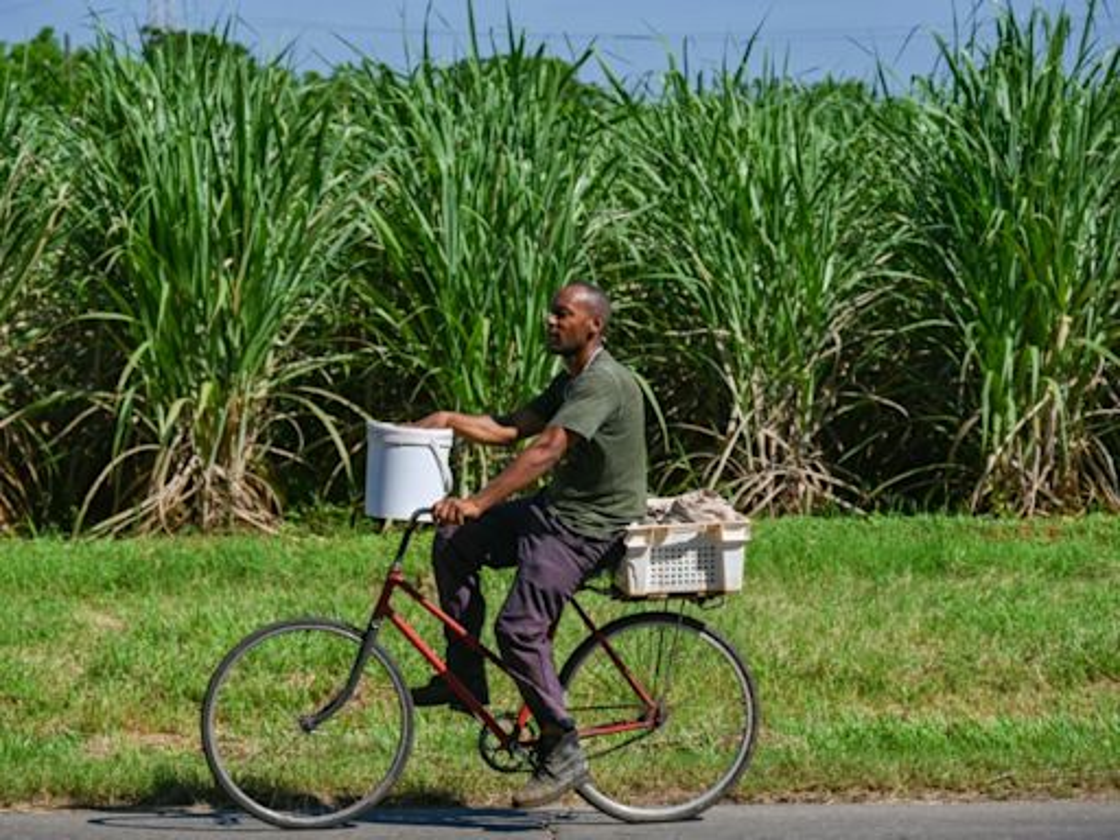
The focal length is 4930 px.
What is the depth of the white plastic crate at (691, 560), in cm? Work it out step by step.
Opposite edges: (617, 565), (745, 560)
Physical size ≈ 37.6 cm
Size in pixels = sqrt((745 - 617)^2 + (565 - 560)^2) = 128 px
Depth = focal length * physical size / size in pixels = 4930 * 37.6 / 128 = 1448.2 cm
